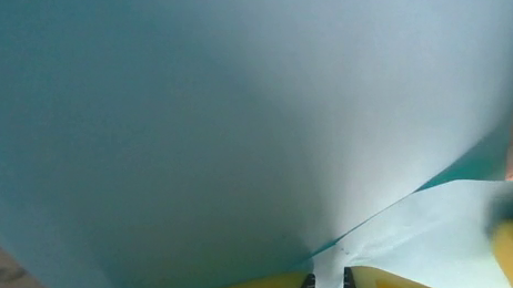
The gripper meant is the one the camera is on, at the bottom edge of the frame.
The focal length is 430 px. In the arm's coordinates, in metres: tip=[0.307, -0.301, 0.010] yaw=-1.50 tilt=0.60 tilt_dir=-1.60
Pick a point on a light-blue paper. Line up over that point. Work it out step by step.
Light-blue paper: at (224, 58)
Going straight down, the gripper lands at: (319, 280)
Error right in the picture: about -0.014 m
Error up in the picture: about 0.055 m
Picture right, in the arm's axes = (cos(yaw), sin(yaw)) = (cos(-1.50), sin(-1.50)) = (0.071, -0.997)
Picture up, in the arm's axes = (-sin(yaw), cos(yaw)) = (0.997, 0.071)
Move = error right * picture right + error up * picture up = -0.014 * (0.071, -0.997) + 0.055 * (0.997, 0.071) = (0.054, 0.018) m
Target = tip + move = (0.307, -0.301) + (0.054, 0.018) = (0.361, -0.283) m
Distance to move = sqrt(0.054^2 + 0.018^2) = 0.057 m
Lined up before the move (within 0.02 m)? 0.057 >= 0.02, so no
